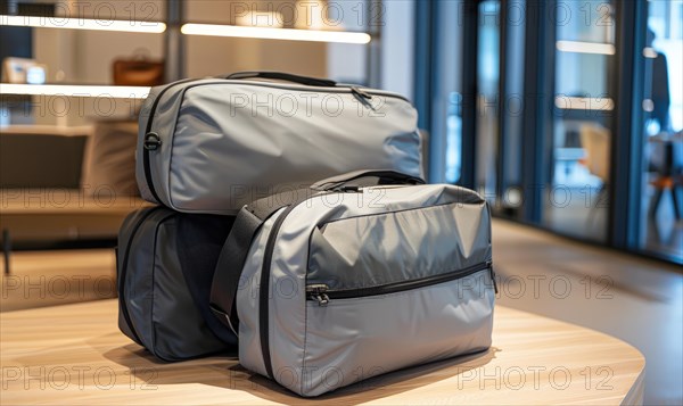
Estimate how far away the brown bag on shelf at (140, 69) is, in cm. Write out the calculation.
Edge pixels: (110, 68), (164, 69)
Physical size ≈ 26.4 cm
Apparent size = √((164 - 110)² + (69 - 68)²) = 54 px
Focal length ≈ 810 px
Depth = focal length · physical size / apparent size = 810 · 26.4 / 54 = 396.0 cm
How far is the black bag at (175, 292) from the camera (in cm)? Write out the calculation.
Edge pixels: (164, 206), (164, 361)
Physical size ≈ 25.7 cm
Apparent size = 361 - 206 = 155 px
Depth = focal length · physical size / apparent size = 810 · 25.7 / 155 = 134.3 cm
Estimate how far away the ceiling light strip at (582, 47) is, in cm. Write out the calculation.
Edge pixels: (556, 45), (614, 50)
Physical size ≈ 38.1 cm
Apparent size = √((614 - 556)² + (50 - 45)²) = 58 px
Depth = focal length · physical size / apparent size = 810 · 38.1 / 58 = 532.1 cm
